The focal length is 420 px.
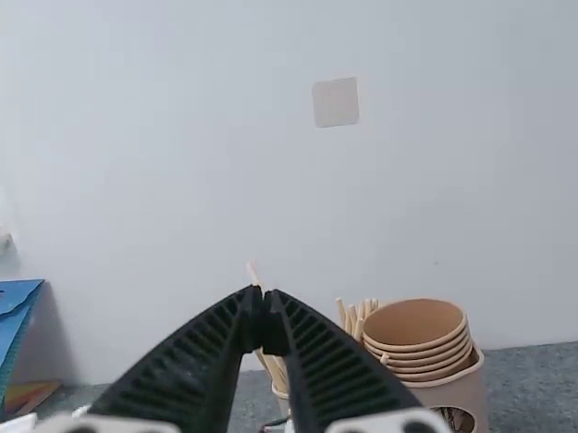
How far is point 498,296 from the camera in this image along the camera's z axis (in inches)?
21.57

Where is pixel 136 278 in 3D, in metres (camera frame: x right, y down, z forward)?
(-0.226, 0.091, 0.624)

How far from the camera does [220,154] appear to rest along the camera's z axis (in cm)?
55.3

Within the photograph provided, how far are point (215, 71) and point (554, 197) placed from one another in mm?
444

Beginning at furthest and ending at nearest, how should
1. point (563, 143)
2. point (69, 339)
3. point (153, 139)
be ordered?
point (69, 339)
point (153, 139)
point (563, 143)

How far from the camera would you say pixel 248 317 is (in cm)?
11.6

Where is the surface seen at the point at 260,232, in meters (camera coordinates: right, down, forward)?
(-0.040, 0.022, 0.577)

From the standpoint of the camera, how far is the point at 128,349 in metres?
0.663

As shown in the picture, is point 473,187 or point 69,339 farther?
point 69,339

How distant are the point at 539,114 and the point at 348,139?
0.223 metres

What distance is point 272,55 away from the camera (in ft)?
1.665

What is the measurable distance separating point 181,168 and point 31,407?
42.8cm

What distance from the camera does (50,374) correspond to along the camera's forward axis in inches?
27.40

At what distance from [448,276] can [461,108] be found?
216 millimetres

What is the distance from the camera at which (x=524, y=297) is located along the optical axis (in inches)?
21.33

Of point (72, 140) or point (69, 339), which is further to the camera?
point (69, 339)

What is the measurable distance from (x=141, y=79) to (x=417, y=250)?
42.3cm

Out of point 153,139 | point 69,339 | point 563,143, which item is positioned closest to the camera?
point 563,143

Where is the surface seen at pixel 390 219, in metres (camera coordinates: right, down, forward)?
(0.134, 0.004, 0.545)

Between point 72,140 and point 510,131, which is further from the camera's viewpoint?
point 72,140

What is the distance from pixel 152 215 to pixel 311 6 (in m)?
0.343

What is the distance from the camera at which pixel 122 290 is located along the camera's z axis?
634 millimetres

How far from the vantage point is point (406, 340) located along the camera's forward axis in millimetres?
321
